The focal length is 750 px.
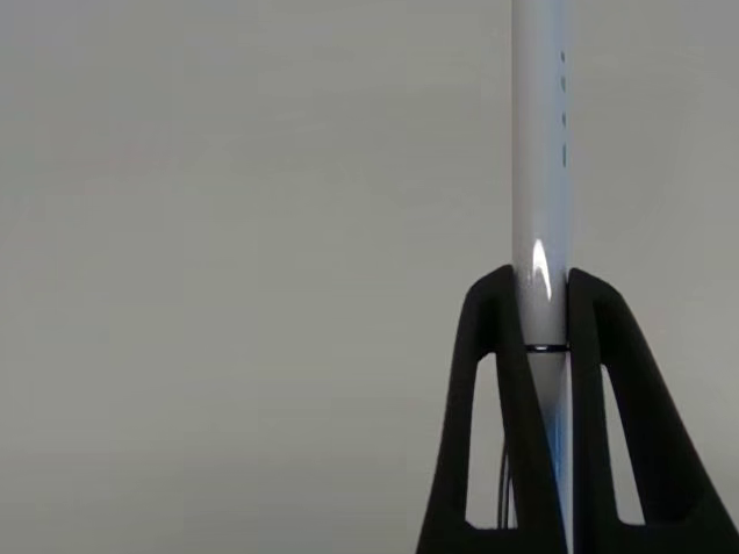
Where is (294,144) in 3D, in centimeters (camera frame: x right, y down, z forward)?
(-2.1, -3.9, 23.4)

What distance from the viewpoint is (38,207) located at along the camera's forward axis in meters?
0.254

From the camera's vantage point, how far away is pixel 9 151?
26.4 cm

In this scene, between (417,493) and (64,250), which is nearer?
(417,493)

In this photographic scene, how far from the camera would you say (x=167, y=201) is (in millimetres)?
241

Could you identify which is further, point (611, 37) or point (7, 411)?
point (7, 411)

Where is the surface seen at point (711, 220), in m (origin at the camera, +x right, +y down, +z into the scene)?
(0.092, -0.016, 0.190)

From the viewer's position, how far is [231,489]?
21.0 centimetres

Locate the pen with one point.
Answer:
(540,129)

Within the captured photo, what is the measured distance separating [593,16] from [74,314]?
0.177 m

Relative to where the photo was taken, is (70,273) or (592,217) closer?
(592,217)

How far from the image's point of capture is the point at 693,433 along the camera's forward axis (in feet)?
0.580

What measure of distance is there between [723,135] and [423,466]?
12.1 cm

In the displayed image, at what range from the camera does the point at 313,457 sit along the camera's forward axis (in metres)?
0.205

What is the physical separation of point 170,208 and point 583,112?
0.415 feet

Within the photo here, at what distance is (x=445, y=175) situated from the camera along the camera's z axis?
0.710 ft

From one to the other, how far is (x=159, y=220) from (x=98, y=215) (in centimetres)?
2.1

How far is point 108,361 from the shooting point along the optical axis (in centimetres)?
23.2
